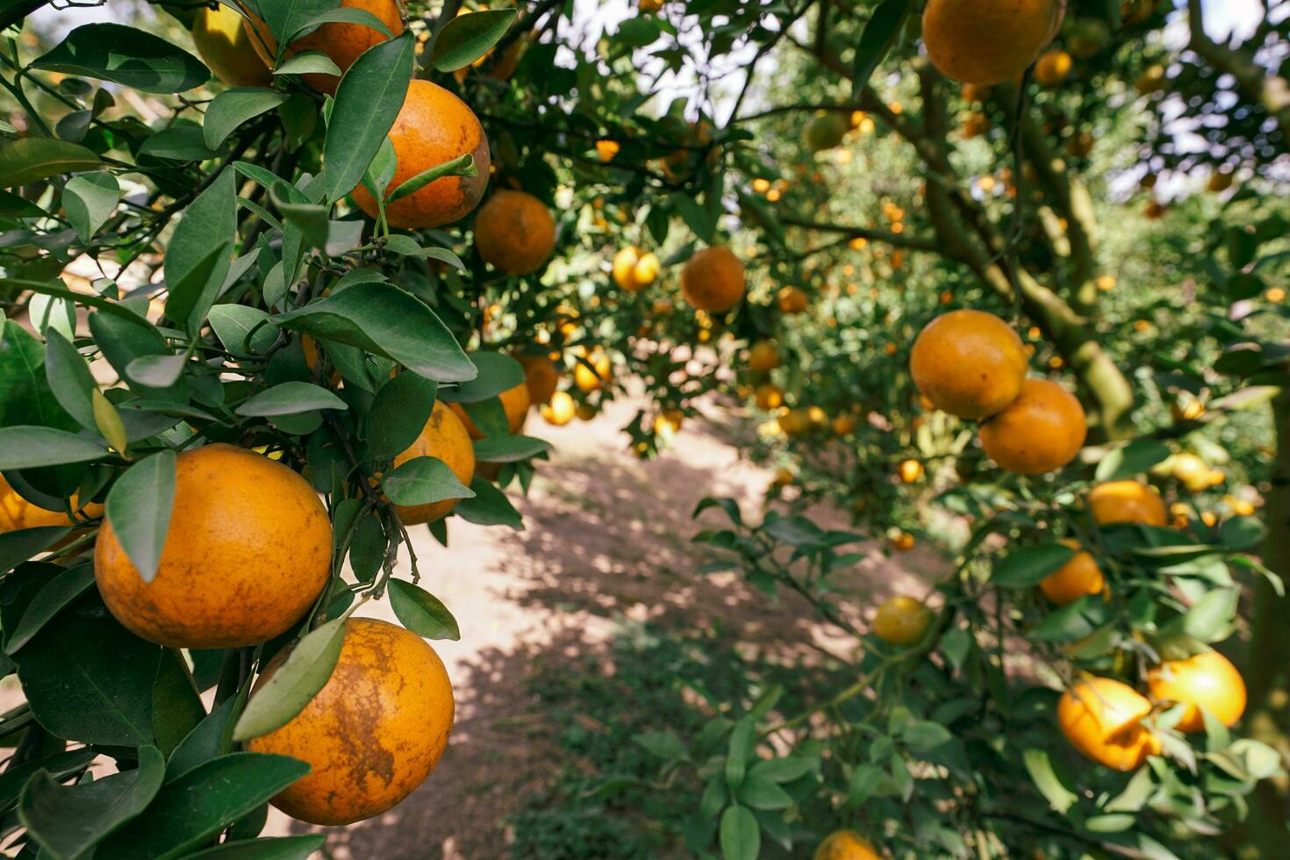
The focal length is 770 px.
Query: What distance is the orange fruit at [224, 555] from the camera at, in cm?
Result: 22.9 cm
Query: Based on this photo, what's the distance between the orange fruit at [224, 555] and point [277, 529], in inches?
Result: 0.6 in
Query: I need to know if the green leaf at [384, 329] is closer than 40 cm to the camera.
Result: yes
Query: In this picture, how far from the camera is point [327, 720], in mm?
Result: 244 mm
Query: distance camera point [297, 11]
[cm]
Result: 29.3 cm
